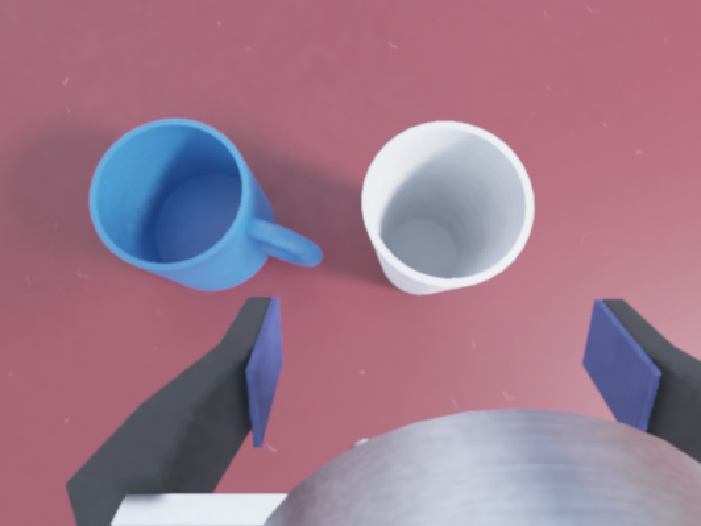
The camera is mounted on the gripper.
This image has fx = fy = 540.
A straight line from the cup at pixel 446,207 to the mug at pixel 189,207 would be 156 mm long.
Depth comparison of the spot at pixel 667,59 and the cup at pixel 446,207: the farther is the spot at pixel 667,59.
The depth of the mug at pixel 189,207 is 332 mm.
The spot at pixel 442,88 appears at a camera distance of 346 mm.
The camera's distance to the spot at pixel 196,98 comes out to 349 mm.
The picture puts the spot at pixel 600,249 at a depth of 324 mm.
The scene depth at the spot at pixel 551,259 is 324 mm.
